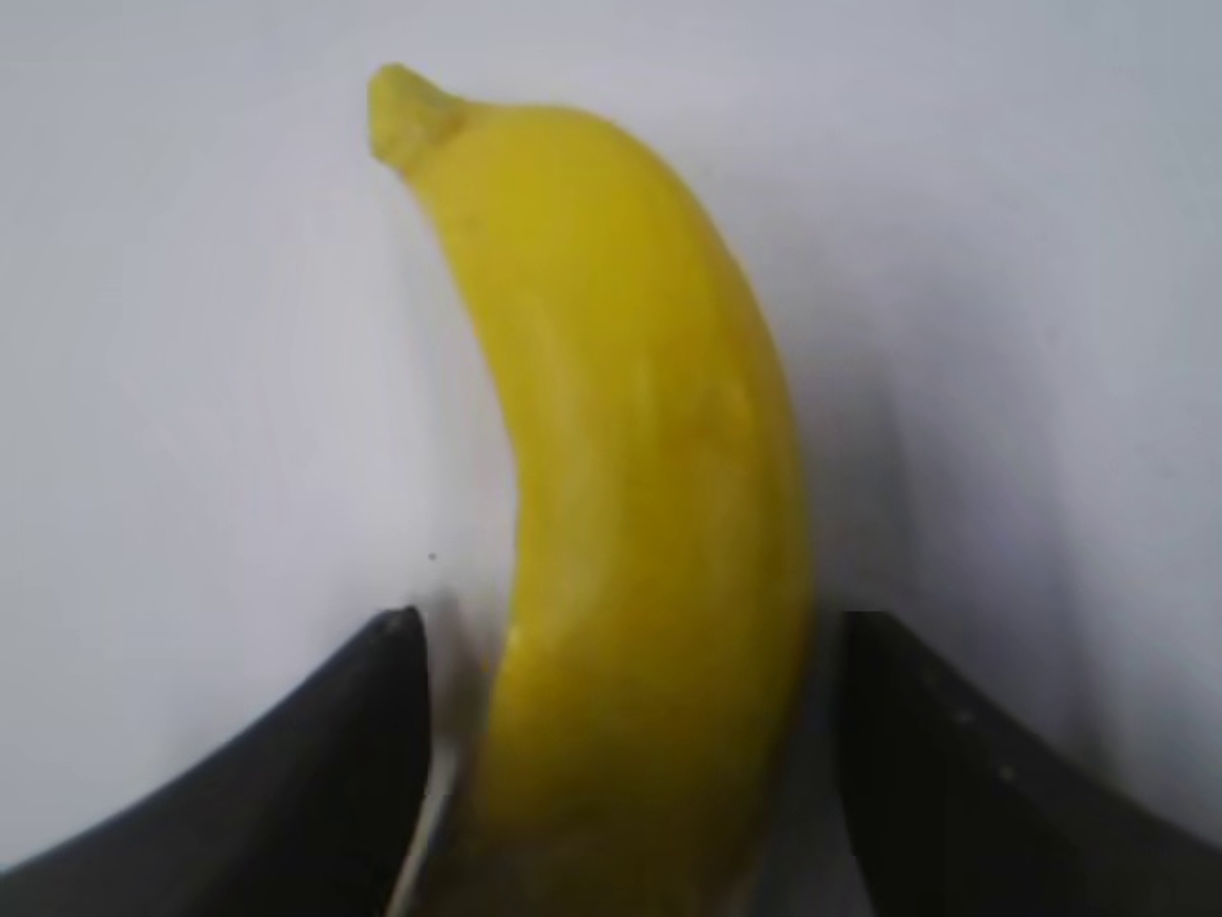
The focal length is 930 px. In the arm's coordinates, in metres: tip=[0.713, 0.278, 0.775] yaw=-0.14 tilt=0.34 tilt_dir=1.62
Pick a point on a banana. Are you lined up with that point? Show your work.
Banana: at (642, 516)
Where the gripper would land: (634, 685)
Error right in the image: about 0.002 m
Error up in the image: about 0.024 m
Image right, in the arm's axes = (cos(yaw), sin(yaw)) = (cos(-0.14), sin(-0.14)) = (0.990, -0.140)
Image up, in the arm's axes = (-sin(yaw), cos(yaw)) = (0.140, 0.990)
Move = error right * image right + error up * image up = 0.002 * (0.990, -0.140) + 0.024 * (0.140, 0.990) = (0.005, 0.023) m
New position = tip + move = (0.713, 0.278) + (0.005, 0.023) = (0.718, 0.301) m
Length of the move = sqrt(0.005^2 + 0.023^2) = 0.024 m
Lined up (within 0.02 m)? 0.024 >= 0.02, so no
